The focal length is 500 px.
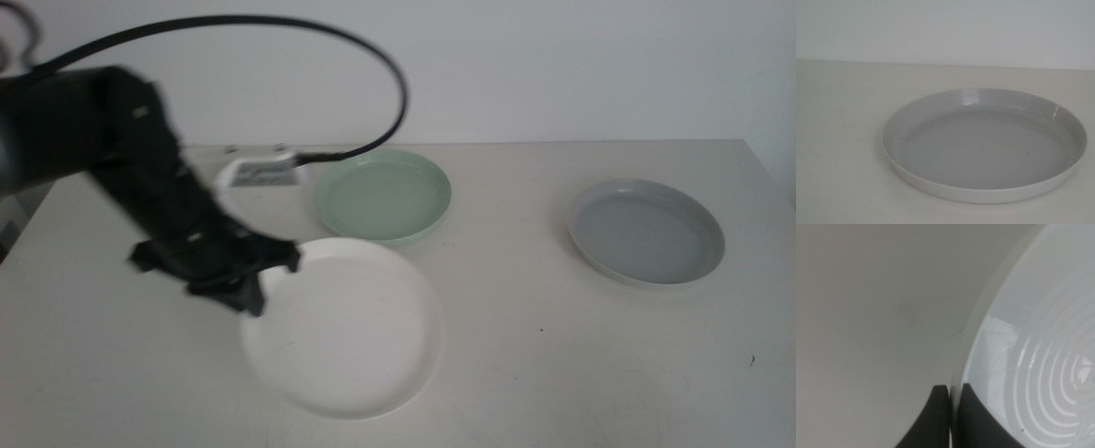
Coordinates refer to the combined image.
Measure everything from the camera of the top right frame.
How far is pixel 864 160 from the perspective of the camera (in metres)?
0.448

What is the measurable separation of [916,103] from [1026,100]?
115mm

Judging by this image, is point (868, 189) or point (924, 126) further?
point (924, 126)

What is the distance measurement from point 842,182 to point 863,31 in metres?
0.286

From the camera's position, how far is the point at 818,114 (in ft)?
1.753

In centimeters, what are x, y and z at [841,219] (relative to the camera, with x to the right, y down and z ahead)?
(-7.8, 8.1, 37.4)

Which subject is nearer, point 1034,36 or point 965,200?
point 965,200

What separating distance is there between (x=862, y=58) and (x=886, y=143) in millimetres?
249

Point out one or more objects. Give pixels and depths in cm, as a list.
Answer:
- grey-blue bowl (985, 143): 47.0 cm

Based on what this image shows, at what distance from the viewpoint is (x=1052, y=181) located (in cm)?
38.6

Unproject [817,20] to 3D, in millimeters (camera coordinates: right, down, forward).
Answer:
(-164, -117, 653)

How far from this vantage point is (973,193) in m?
0.375

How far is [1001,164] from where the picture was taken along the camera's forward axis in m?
0.437

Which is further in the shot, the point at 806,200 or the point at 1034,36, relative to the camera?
the point at 1034,36

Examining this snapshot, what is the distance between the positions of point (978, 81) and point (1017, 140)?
153 mm

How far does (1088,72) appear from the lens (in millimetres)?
629

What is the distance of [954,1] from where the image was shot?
0.616 meters

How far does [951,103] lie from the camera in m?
0.531
